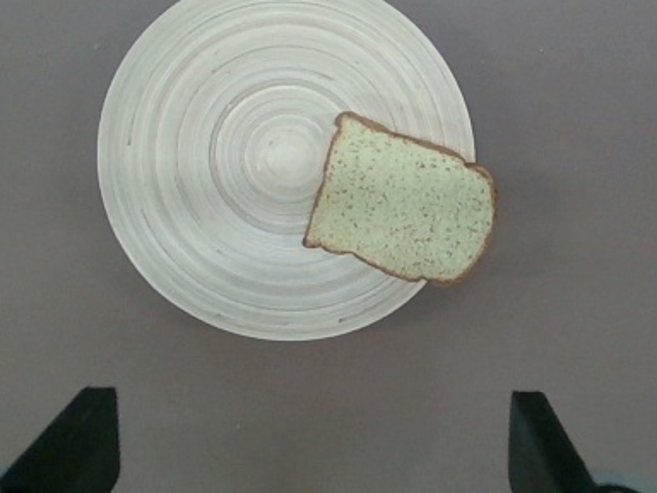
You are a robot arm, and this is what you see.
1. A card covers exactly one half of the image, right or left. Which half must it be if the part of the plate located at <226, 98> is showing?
right
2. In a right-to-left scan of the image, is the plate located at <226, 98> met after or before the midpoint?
after
